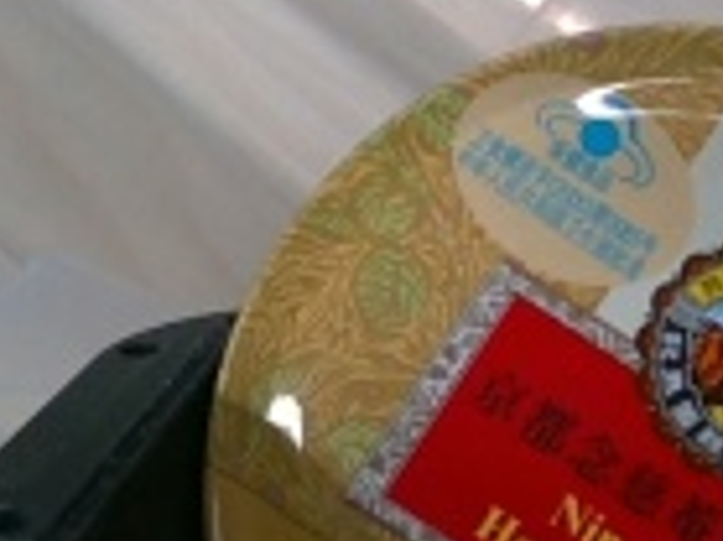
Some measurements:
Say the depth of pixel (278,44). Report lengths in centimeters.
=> Roughly 21.7 cm.
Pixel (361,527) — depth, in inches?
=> Roughly 3.2 in.
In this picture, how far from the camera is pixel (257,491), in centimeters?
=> I'd say 8.3 cm.
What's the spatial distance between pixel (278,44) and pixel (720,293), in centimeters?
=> I get 15.3 cm.
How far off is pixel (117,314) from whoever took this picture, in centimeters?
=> Pixel (117,314) sits about 21.2 cm away.
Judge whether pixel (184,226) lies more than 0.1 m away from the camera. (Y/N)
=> Y
